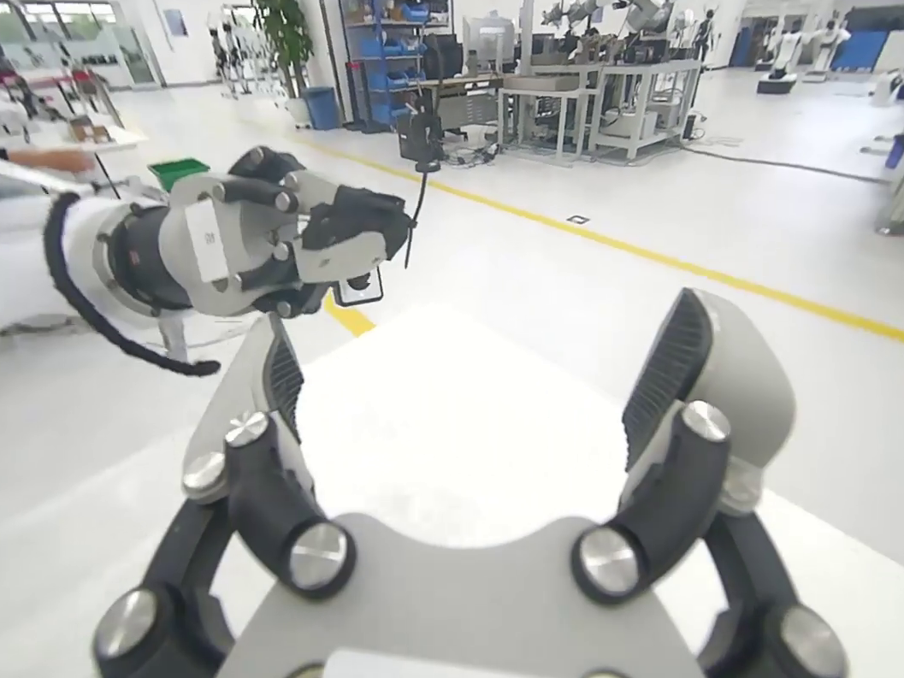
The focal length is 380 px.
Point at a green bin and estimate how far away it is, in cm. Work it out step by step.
Position in the image: (169, 168)
Edge pixels: (157, 179), (195, 160)
Size in pixels = √((195 - 157)² + (179 - 160)²) = 42 px
Actual size ≈ 22.9 cm
Distance = focal length · actual size / size in pixels = 380 · 22.9 / 42 = 207.2 cm
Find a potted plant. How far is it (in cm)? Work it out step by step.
Position in the image: (275, 11)
Edge pixels: (263, 33), (305, 19)
Size in pixels = √((305 - 263)² + (33 - 19)²) = 44 px
Actual size ≈ 53.6 cm
Distance = focal length · actual size / size in pixels = 380 · 53.6 / 44 = 462.9 cm
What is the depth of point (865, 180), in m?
3.011
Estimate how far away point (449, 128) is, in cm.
402.2
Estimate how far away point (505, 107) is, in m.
4.060
